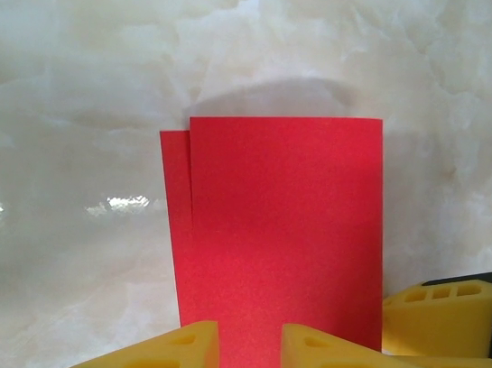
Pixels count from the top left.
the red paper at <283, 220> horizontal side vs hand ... right
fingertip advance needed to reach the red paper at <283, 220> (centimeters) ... 4.9
